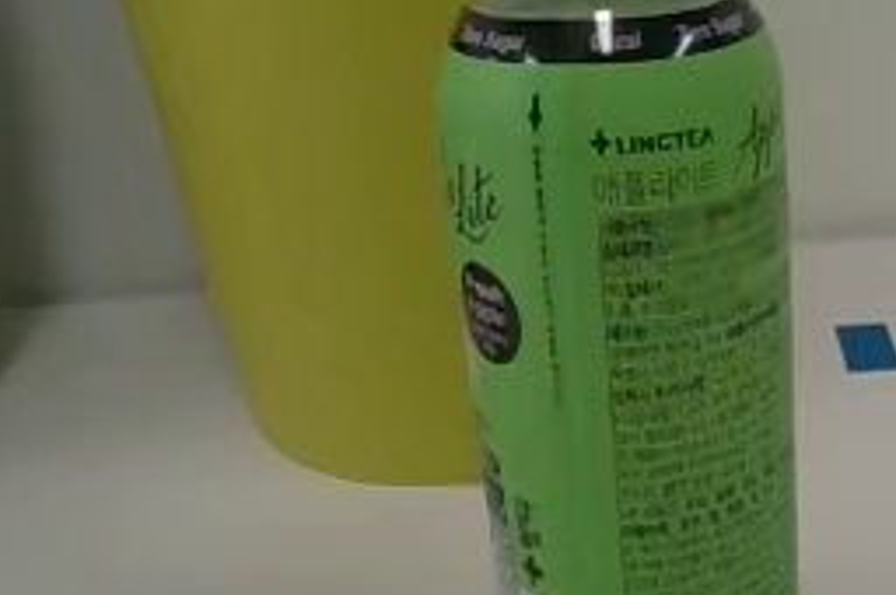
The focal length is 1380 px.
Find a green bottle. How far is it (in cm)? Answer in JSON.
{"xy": [614, 152], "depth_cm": 22.3}
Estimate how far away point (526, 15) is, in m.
0.226
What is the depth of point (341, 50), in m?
0.359
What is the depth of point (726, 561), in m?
0.262
